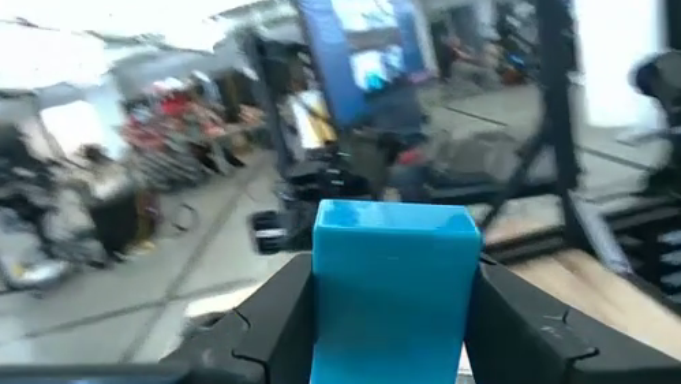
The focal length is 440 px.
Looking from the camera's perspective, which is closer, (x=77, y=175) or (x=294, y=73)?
(x=294, y=73)

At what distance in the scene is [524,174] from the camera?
29.56 inches

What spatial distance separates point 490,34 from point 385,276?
4892 mm

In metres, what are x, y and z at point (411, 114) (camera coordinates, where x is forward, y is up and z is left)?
(1.382, 0.244, -0.222)

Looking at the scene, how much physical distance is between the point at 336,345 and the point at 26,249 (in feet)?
14.66

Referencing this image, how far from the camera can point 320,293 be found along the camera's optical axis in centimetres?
9.0

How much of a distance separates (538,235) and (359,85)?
0.58 metres

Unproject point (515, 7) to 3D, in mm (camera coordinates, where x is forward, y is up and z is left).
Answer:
(4393, 1854, -1757)

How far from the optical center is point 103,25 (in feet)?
13.91

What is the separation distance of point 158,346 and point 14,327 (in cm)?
144.6

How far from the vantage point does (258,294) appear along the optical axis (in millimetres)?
80

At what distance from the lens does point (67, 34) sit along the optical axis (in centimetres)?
414.5

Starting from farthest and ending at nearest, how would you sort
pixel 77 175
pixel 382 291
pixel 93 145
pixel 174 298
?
pixel 93 145 → pixel 77 175 → pixel 174 298 → pixel 382 291

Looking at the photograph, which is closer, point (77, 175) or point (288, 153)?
point (288, 153)

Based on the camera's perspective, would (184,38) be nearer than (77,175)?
No

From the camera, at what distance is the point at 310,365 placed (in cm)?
9.1

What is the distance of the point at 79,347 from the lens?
2.56 meters

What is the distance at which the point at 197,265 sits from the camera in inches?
129.65

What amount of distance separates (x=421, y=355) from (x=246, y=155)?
4.99 meters

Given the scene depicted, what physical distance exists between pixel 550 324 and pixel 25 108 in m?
5.06

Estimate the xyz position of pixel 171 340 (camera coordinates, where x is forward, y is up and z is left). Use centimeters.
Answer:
(239.2, -80.4, 91.4)

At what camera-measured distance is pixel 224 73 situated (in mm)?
4699

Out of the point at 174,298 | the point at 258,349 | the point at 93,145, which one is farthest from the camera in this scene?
the point at 93,145
